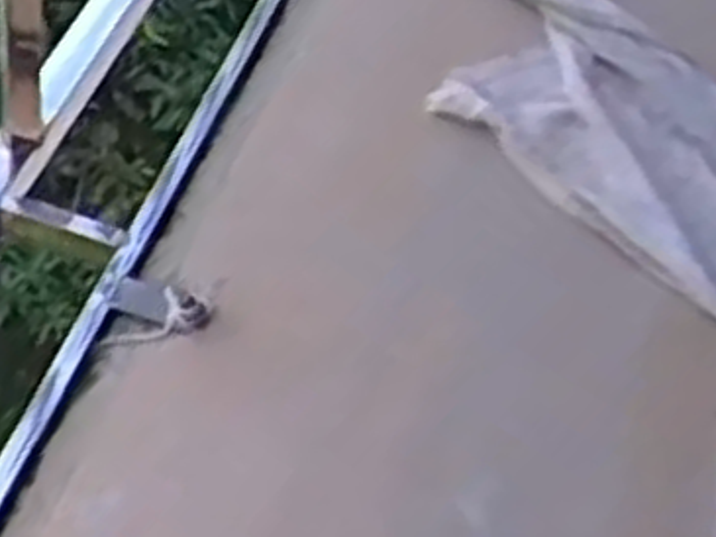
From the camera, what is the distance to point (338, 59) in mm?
841

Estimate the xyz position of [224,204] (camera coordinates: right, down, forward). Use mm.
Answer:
(-68, -32, 741)

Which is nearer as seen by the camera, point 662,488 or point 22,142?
point 662,488

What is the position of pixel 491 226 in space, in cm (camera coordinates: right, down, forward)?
(6.8, -2.1, 75.9)

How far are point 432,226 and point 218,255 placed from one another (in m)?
0.112

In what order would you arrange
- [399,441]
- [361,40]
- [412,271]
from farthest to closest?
[361,40] → [412,271] → [399,441]

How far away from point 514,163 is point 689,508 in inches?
8.51

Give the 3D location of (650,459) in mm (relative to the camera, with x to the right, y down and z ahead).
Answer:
(130, 86, 667)

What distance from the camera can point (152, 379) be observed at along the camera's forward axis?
65.0 centimetres

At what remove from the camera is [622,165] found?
2.550 feet

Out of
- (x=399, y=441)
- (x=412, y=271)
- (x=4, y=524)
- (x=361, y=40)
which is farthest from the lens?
(x=361, y=40)

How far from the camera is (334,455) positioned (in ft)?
2.109

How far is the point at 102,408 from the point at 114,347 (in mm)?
40

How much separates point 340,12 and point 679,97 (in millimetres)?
201

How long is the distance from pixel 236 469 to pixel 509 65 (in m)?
0.327

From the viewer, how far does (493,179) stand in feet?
2.539

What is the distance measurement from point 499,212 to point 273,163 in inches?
4.66

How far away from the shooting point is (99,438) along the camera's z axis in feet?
2.034

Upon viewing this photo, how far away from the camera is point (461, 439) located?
2.125 feet

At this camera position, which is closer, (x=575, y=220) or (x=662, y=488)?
(x=662, y=488)

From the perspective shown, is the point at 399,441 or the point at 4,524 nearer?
the point at 4,524

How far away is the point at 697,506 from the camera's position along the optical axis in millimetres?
650

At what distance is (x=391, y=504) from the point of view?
0.627 metres
